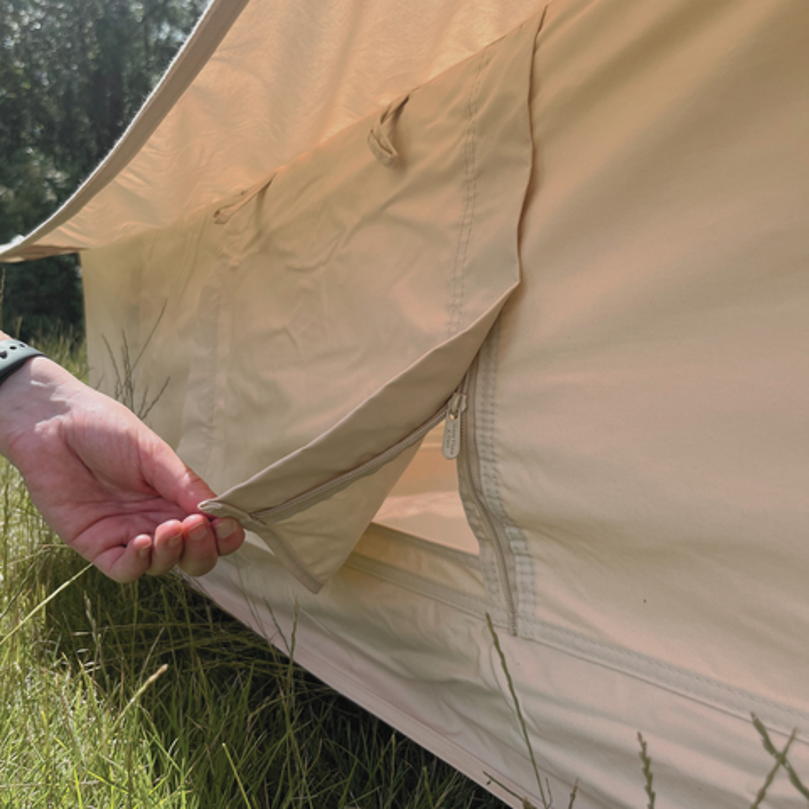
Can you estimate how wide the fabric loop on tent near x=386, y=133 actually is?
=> Around 1.6 centimetres, I'd say.
